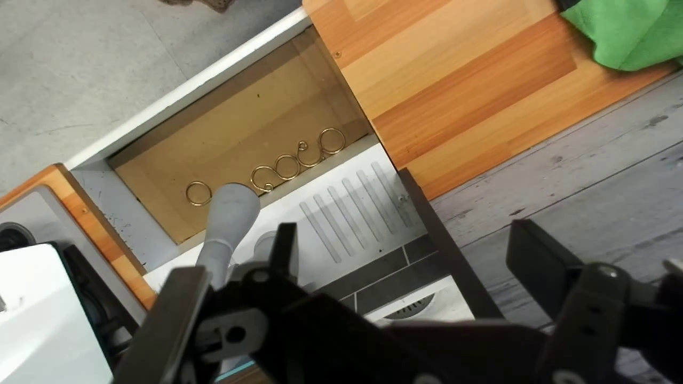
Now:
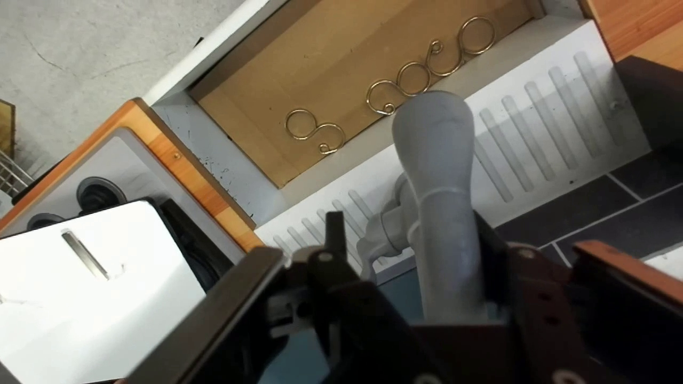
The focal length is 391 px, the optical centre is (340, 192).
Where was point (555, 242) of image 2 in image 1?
[356, 292]
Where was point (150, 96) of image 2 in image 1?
[70, 162]
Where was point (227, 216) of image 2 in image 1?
[121, 263]
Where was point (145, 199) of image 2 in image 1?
[50, 243]
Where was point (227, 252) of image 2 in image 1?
[116, 293]
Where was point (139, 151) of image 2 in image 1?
[52, 204]
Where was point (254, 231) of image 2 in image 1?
[143, 277]
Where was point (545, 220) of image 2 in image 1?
[359, 277]
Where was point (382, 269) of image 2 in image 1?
hidden
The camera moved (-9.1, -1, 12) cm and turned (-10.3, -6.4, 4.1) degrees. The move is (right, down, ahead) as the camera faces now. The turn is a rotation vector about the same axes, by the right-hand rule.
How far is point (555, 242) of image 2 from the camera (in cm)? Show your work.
Same point in image 1: (356, 292)
Lens distortion: small
Corrected for the turn = (356, 292) rotated by (10.3, 6.4, -4.1) degrees = (404, 217)
Parallax in x = 404 − 555 = -151 px
Pixels from centre = 404 − 340 = 64 px
Depth = (focal length × move right − pixels from centre × move ahead) / parallax = (391 × (-9.1) − 64 × 12) / (-151) = (-3558.1 − 768) / (-151) = -4326.1 / (-151) = 28.6 cm
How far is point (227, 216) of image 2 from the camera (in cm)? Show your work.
Same point in image 1: (121, 263)
Lens distortion: small
Corrected for the turn = (121, 263) rotated by (10.3, 6.4, -4.1) degrees = (181, 203)
Parallax in x = 181 − 227 = -46 px
Pixels from centre = 181 − 340 = -159 px
Depth = (focal length × move right − pixels from centre × move ahead) / parallax = (391 × (-9.1) − (-159) × 12) / (-46) = (-3558.1 − (-1908)) / (-46) = -1650.1 / (-46) = 35.9 cm
